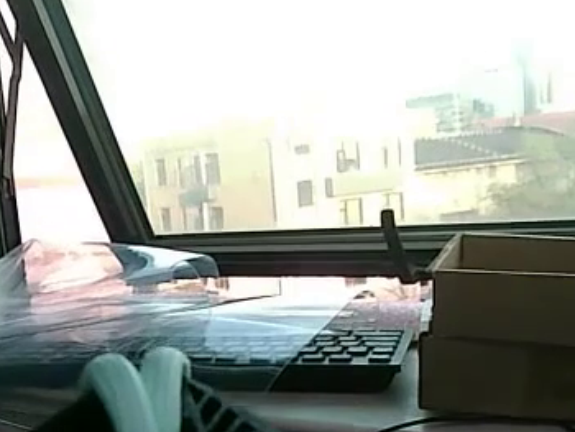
[INFO] camera range to the surface at (x=519, y=263): 615 mm.
[INFO] nearer the camera, the surface at (x=419, y=74) or the surface at (x=534, y=258): The surface at (x=534, y=258).
[INFO] nearer item, the surface at (x=281, y=68) vs the surface at (x=132, y=349): The surface at (x=132, y=349).
[INFO] d(the surface at (x=519, y=263), the surface at (x=534, y=258)): 11 mm.
[INFO] the surface at (x=324, y=130) distance to camera: 818 mm.
